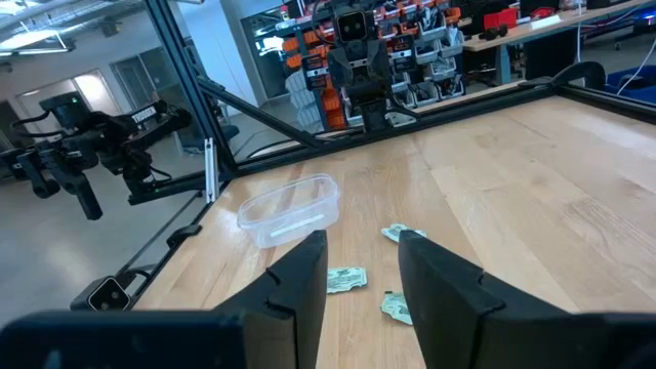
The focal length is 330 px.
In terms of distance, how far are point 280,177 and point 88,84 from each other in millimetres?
5157

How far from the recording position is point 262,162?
766 mm

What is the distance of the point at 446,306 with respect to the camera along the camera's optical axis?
0.234ft

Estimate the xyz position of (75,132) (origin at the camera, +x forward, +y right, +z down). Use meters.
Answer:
(0.696, -0.541, -0.114)

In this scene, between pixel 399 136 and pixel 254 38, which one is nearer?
pixel 399 136

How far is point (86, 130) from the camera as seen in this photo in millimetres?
712

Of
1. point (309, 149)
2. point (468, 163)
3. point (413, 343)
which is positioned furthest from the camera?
point (309, 149)

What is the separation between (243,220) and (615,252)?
40.7 cm

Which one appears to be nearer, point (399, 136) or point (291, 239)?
point (291, 239)

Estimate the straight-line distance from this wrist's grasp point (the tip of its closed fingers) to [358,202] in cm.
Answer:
39.2

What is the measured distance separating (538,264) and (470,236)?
0.073m

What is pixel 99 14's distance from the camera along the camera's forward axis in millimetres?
4188

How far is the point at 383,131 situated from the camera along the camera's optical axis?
714 mm

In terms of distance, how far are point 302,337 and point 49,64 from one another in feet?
19.618

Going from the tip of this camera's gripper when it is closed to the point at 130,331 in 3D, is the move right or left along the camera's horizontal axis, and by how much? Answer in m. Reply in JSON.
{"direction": "left", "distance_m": 0.032}

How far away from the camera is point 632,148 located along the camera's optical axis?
0.415m

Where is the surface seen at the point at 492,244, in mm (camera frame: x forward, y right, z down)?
(335, 165, 59)

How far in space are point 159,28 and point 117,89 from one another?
4.923 m

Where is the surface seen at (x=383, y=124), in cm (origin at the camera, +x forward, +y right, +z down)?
(71.6, 11.6, -13.3)

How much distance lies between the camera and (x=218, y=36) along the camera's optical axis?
4.663 metres

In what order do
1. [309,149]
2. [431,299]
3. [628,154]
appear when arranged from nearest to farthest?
[431,299], [628,154], [309,149]

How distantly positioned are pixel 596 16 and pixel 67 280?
388.5 centimetres

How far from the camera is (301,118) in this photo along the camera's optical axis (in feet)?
8.856

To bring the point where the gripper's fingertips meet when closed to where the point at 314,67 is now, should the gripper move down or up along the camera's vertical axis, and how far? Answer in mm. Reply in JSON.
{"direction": "up", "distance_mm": 223}

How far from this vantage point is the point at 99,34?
441.2cm

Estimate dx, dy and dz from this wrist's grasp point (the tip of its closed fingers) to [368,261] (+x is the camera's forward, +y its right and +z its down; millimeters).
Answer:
(258, 32, 65)

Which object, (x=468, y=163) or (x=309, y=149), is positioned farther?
(x=309, y=149)
